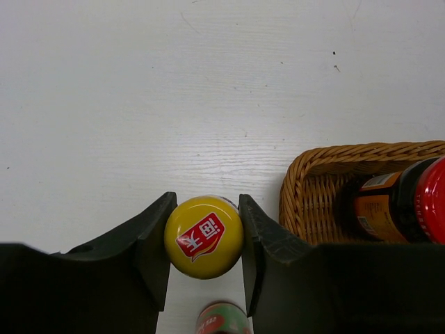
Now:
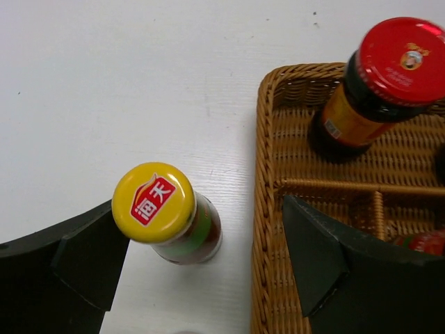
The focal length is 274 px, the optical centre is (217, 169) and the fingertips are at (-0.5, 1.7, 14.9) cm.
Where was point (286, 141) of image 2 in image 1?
[311, 216]
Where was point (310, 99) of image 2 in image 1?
[335, 170]
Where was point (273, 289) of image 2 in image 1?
out of view
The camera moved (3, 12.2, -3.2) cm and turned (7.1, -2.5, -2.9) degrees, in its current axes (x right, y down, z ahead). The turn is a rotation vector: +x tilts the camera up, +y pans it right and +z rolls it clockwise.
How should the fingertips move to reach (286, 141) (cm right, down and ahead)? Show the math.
In image 1: (311, 216)
Lens distortion: small
Corrected for the turn = (311, 216) rotated by (-7.1, 2.5, 2.9) degrees = (324, 258)
Parallax in y = 258 − 141 = 117 px
Pixels from centre = 258 − 169 = 89 px
Depth = (focal length × move down − pixels from centre × move ahead) ÷ parallax = (274 × 12.2 − 89 × (-3.2)) ÷ 117 = (3342.8 − (-284.8)) ÷ 117 = 3627.6 ÷ 117 = 31.0 cm
Right of the camera = (x − centre x) × depth ÷ focal length = (286 − 217) × 31.0 ÷ 274 = 7.8 cm
Down from the camera = (y − centre y) × depth ÷ focal length = (141 − 169) × 31.0 ÷ 274 = -3.2 cm
Offset = (right, down, depth) − fingertips = (7.8, -3.2, 31.0) − (-0.5, 1.7, 14.9) = (8.3, -4.9, 16.1) cm
Between the fingers? no
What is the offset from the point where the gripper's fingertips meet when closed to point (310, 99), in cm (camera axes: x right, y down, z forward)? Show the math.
In image 1: (335, 170)
Lens distortion: small
Corrected for the turn = (335, 170) rotated by (-7.1, 2.5, 2.9) degrees = (350, 211)
Parallax in y = 211 − 99 = 112 px
Pixels from centre = 211 − 169 = 42 px
Depth = (focal length × move down − pixels from centre × move ahead) ÷ parallax = (274 × 12.2 − 42 × (-3.2)) ÷ 112 = (3342.8 − (-134.4)) ÷ 112 = 3477.2 ÷ 112 = 31.0 cm
Right of the camera = (x − centre x) × depth ÷ focal length = (310 − 217) × 31.0 ÷ 274 = 10.5 cm
Down from the camera = (y − centre y) × depth ÷ focal length = (99 − 169) × 31.0 ÷ 274 = -7.9 cm
Offset = (right, down, depth) − fingertips = (10.5, -7.9, 31.0) − (-0.5, 1.7, 14.9) = (11.0, -9.6, 16.1) cm
Between the fingers? no
